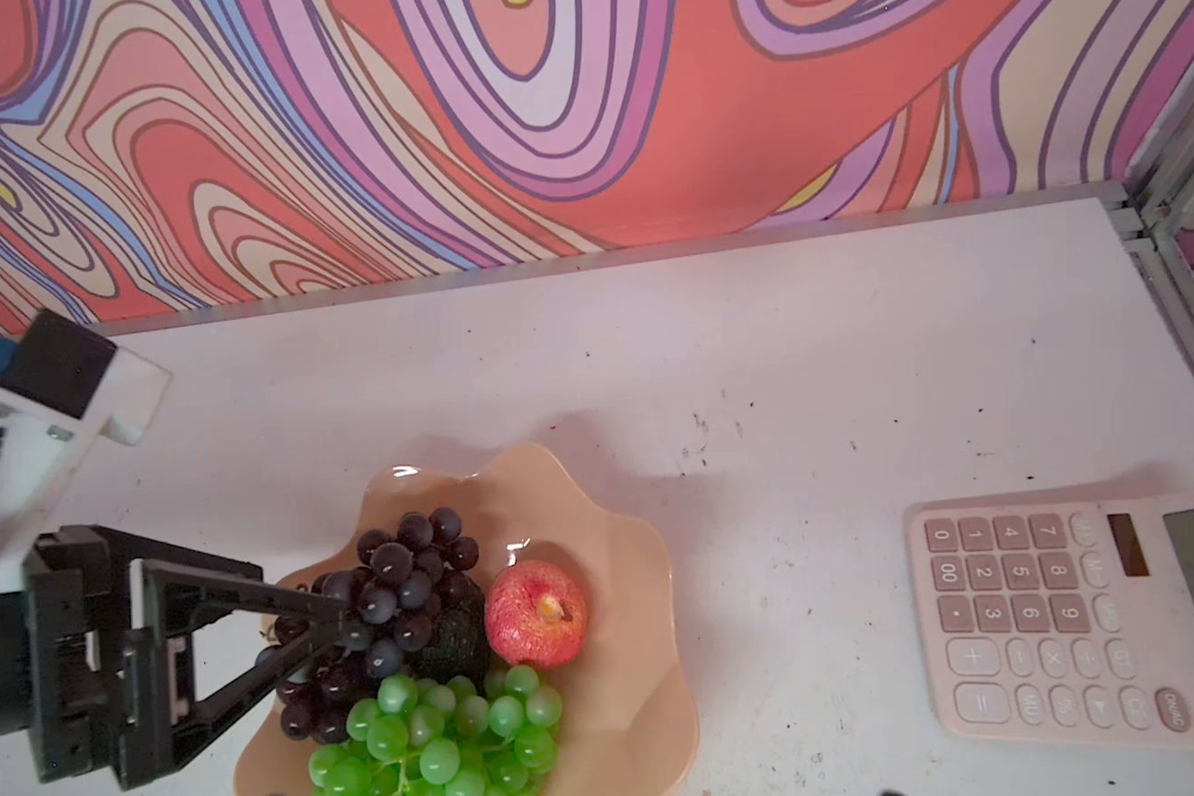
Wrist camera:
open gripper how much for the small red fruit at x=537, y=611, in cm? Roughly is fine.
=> Close to 6 cm.
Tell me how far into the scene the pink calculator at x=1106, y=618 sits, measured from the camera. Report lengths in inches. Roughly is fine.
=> It's 13 in away.
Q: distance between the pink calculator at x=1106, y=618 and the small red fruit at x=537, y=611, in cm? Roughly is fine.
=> They're about 31 cm apart.
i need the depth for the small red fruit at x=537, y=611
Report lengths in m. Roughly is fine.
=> Roughly 0.34 m from the viewpoint.
